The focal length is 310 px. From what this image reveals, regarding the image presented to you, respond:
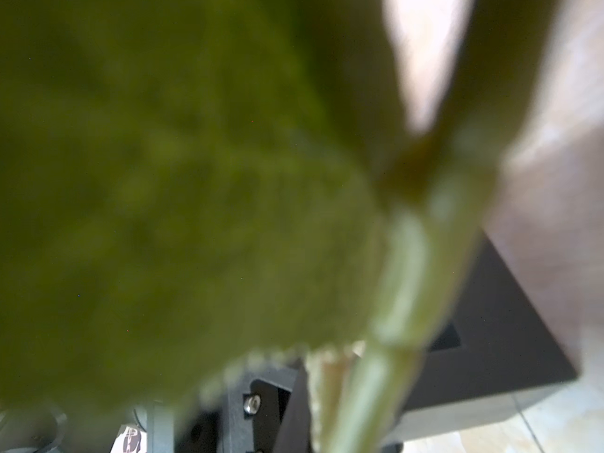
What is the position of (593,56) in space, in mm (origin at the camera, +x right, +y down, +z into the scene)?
(86, -47, 84)

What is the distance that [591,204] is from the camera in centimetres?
8.8

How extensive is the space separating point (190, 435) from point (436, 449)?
0.13 metres

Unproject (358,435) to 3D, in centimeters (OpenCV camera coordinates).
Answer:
(1.2, 4.0, 6.8)

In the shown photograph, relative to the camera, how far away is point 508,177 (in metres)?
0.12

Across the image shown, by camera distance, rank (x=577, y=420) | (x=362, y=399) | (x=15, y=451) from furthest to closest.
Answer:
(x=15, y=451) → (x=577, y=420) → (x=362, y=399)

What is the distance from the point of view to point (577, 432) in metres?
0.10

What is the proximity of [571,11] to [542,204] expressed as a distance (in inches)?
2.28

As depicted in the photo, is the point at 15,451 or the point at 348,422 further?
the point at 15,451

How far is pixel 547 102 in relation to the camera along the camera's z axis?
99mm

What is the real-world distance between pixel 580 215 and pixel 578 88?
37 millimetres

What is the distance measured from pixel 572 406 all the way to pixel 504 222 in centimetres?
6.0

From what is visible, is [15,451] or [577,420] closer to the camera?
[577,420]

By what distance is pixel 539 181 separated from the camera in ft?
0.34

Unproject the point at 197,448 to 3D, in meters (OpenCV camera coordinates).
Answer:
(-0.047, 0.095, 0.156)

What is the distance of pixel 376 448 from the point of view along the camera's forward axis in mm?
67

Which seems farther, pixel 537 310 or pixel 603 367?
pixel 537 310

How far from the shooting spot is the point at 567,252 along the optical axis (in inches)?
3.78

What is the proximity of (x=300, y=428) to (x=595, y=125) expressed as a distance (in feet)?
0.36

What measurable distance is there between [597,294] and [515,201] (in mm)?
39

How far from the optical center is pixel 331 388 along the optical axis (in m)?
0.08

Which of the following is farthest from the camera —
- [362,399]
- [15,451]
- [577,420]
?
[15,451]

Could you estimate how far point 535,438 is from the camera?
4.44 inches
